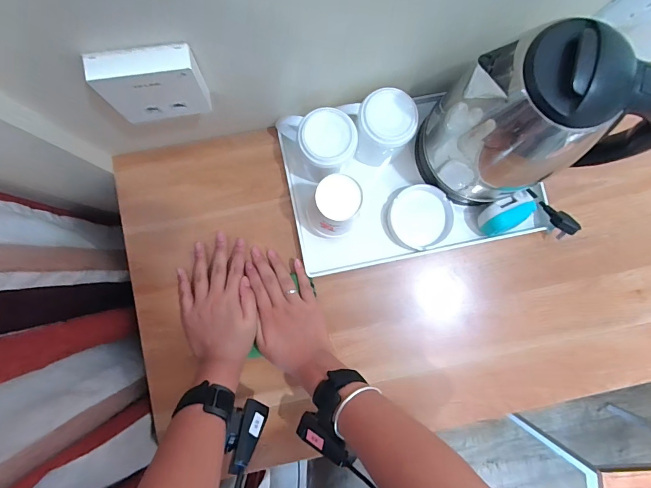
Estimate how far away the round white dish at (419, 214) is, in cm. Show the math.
Opposite edges: (386, 217), (453, 217)
True span ≈ 9.3 cm
Apparent span = 453 - 386 = 67 px
Focal length ≈ 370 px
Depth = focal length * true span / apparent span = 370 * 9.3 / 67 = 51.4 cm
